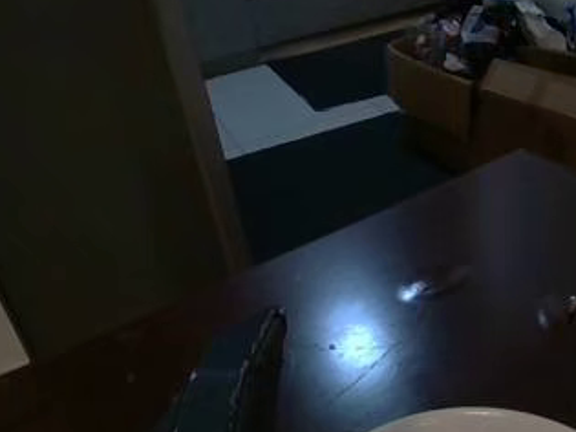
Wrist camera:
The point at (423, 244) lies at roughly 0.550m from the camera.
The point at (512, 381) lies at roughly 0.407m from the camera.
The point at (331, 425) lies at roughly 0.406m from the camera.
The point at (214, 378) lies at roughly 0.090m from the camera.
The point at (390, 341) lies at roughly 0.460m from the camera.
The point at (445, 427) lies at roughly 0.327m from the camera.
